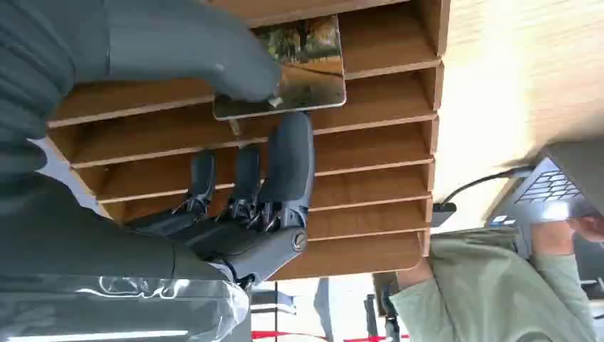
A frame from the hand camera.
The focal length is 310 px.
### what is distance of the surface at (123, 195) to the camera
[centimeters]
20.5 centimeters

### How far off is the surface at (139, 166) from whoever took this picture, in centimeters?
21.5 centimeters

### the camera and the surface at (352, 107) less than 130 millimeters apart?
no

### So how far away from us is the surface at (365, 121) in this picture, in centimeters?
16.8 centimeters

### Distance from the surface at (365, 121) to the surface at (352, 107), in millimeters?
13 millimeters

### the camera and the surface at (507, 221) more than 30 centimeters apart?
yes

